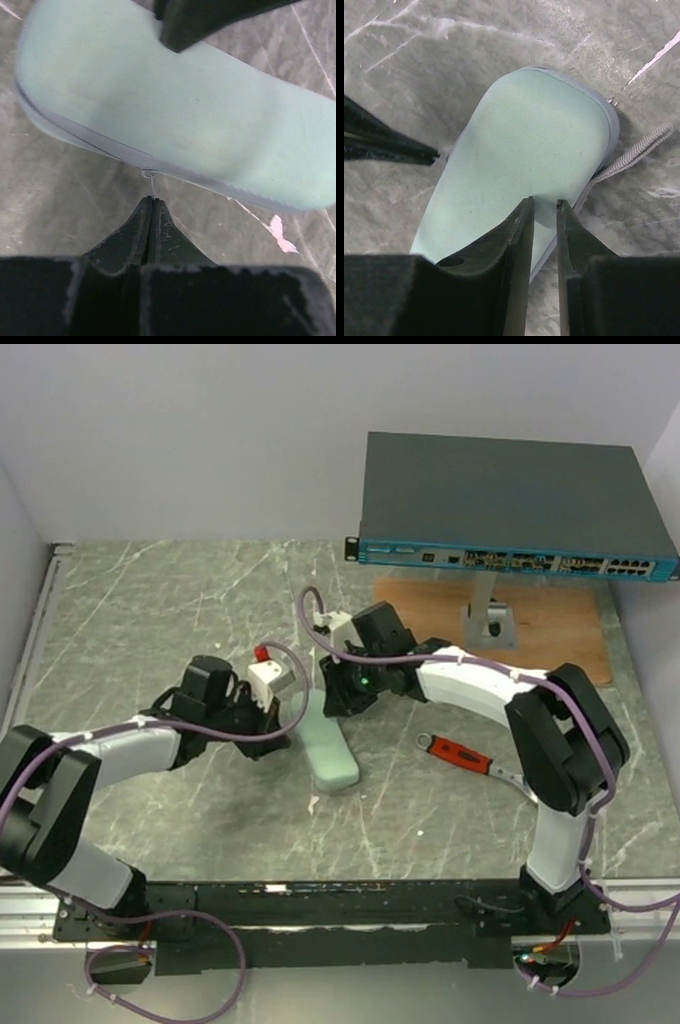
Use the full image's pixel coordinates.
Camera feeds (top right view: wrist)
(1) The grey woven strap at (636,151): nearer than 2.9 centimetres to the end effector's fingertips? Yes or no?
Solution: No
